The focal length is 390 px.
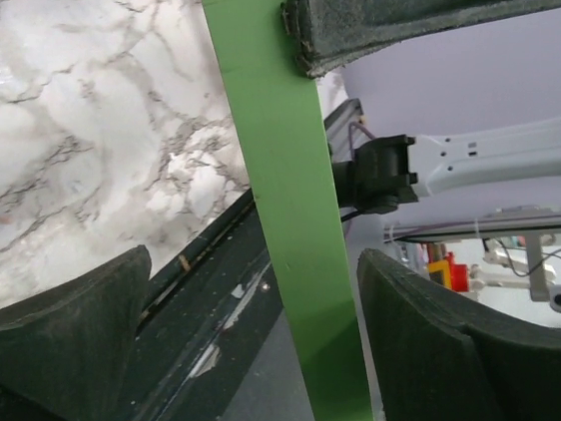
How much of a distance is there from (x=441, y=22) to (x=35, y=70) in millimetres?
245

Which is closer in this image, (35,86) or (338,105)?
(35,86)

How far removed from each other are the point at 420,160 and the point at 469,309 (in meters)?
0.39

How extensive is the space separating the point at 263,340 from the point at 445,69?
1.842 feet

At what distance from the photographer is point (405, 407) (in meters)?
0.10

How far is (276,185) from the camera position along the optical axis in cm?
9.5

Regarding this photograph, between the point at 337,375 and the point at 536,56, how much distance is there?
701mm

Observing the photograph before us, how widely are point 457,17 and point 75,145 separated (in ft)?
0.80

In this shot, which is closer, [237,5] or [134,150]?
[237,5]

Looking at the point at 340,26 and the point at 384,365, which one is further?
the point at 384,365

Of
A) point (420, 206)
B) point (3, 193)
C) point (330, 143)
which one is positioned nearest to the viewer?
point (3, 193)

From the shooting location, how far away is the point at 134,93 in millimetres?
301

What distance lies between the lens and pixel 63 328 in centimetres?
8.8

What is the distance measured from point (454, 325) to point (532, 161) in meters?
0.39

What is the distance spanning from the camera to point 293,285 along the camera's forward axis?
0.343 ft

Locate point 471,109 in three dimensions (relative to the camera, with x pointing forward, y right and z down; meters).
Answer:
(0.703, 0.343, -0.182)

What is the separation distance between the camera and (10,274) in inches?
8.41

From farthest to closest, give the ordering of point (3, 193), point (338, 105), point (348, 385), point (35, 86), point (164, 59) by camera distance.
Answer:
point (338, 105), point (164, 59), point (35, 86), point (3, 193), point (348, 385)

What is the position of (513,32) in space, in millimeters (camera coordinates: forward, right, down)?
(619, 369, -282)

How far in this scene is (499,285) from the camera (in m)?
1.38

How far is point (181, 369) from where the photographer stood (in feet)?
1.04

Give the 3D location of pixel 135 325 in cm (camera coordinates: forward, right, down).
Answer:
(13.8, -5.2, 4.1)

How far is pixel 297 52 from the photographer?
0.262ft
